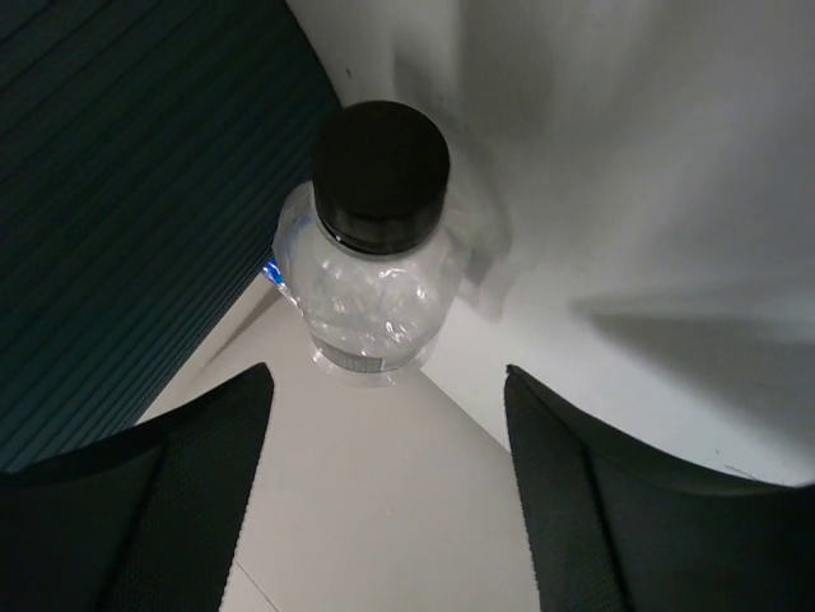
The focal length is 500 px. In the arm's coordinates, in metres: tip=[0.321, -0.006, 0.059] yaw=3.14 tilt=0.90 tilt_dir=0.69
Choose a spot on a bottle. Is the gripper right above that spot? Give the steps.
Bottle: at (369, 255)
Going straight down, the gripper lands at: (403, 351)
Gap right in the image: about -0.019 m
Gap up in the image: about 0.037 m
Image right, in the arm's axes = (cos(yaw), sin(yaw)) = (cos(3.14), sin(3.14)) = (-1.000, 0.002)
Image up, in the arm's axes = (-sin(yaw), cos(yaw)) = (-0.002, -1.000)
Move = gap right * image right + gap up * image up = -0.019 * (-1.000, 0.002) + 0.037 * (-0.002, -1.000) = (0.019, -0.037) m
Goal = tip + move = (0.321, -0.006) + (0.019, -0.037) = (0.340, -0.043) m
Length of the move = sqrt(0.019^2 + (-0.037)^2) = 0.042 m
Lined up (within 0.02 m)? 0.042 >= 0.02, so no
